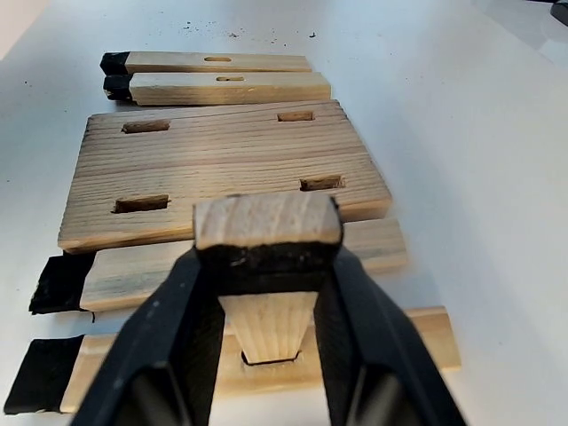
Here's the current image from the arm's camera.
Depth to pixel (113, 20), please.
around 0.376 m
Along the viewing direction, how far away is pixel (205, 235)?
around 0.064 m
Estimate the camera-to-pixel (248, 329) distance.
around 0.092 m
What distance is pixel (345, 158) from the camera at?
around 0.209 m
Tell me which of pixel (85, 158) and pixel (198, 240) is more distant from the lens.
pixel (85, 158)
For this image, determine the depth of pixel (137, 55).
around 0.283 m
